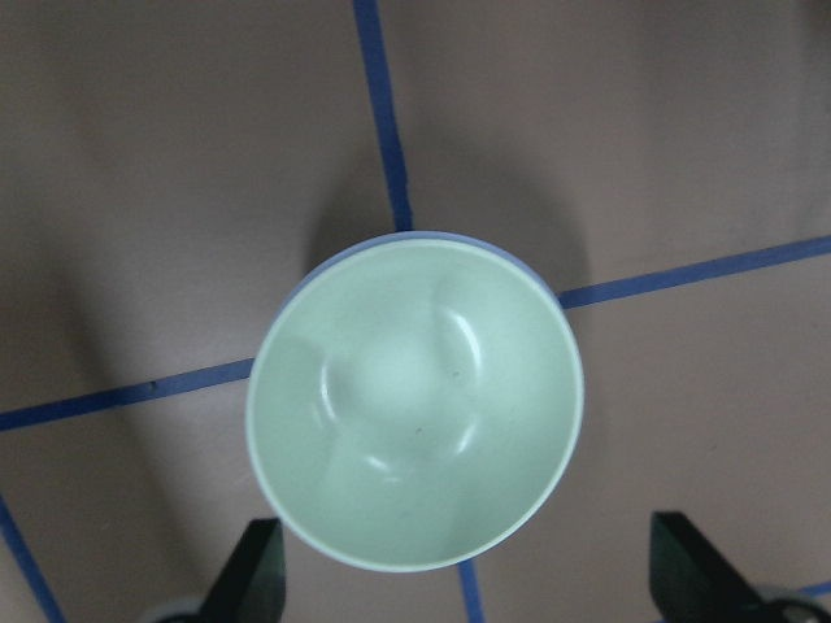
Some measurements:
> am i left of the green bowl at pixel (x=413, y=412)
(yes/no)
no
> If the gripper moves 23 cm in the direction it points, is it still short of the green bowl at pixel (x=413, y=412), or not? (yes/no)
no
